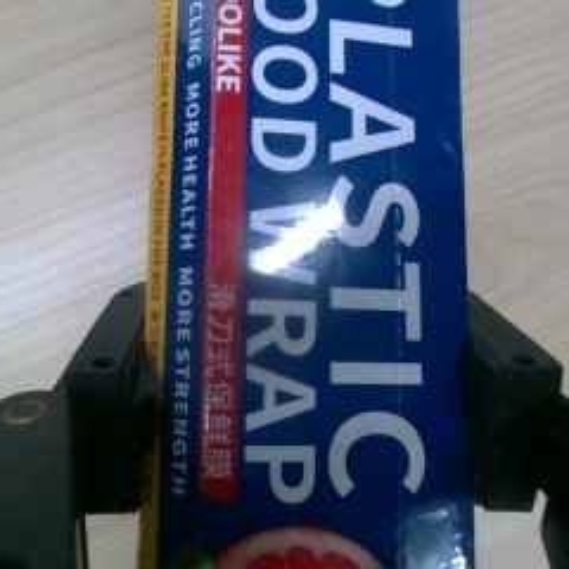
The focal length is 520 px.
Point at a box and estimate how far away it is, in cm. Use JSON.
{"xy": [309, 278], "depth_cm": 7.9}
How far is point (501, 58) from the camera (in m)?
0.20
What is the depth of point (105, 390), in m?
0.07
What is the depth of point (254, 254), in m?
0.08
